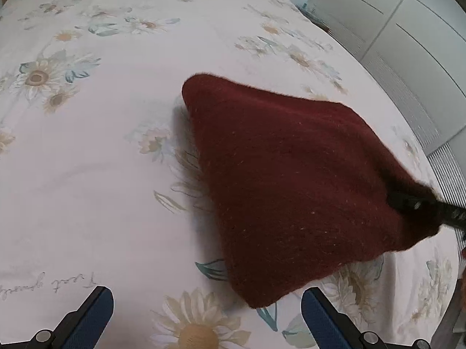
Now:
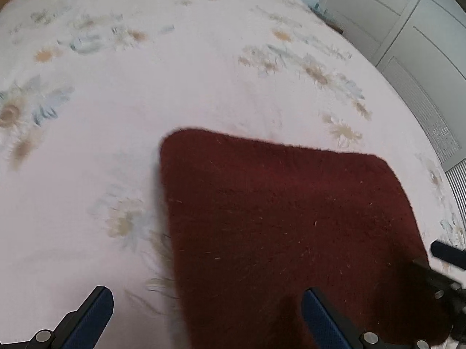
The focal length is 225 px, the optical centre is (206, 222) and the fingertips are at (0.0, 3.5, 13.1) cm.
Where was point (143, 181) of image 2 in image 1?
[168, 118]
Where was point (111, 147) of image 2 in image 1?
[140, 95]
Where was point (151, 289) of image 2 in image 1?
[175, 190]
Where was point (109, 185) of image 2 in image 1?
[141, 120]
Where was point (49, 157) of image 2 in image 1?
[84, 103]
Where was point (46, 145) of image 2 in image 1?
[81, 94]
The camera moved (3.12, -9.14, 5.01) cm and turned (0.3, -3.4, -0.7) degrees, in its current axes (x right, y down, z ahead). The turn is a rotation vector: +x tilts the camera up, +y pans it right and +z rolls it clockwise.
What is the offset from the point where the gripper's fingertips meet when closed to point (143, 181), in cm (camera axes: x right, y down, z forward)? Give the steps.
In image 1: (168, 118)
Lens distortion: too large to triangulate
Depth by eye: about 21.3 cm
Right of the camera: about -6.2 cm
Down from the camera: about -4.0 cm
Offset = (right, down, depth) - fingertips = (-6.2, -4.0, 21.3) - (0.0, 3.5, 13.1) = (-6.2, -7.5, 8.2) cm
Between the fingers? no
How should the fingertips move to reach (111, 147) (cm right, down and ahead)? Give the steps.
In image 1: (140, 95)
Lens distortion: too large to triangulate
Depth by eye: about 22.1 cm
Right of the camera: about -10.4 cm
Down from the camera: about -8.3 cm
Offset = (right, down, depth) - fingertips = (-10.4, -8.3, 22.1) - (0.0, 3.5, 13.1) = (-10.4, -11.8, 9.0) cm
Between the fingers? no
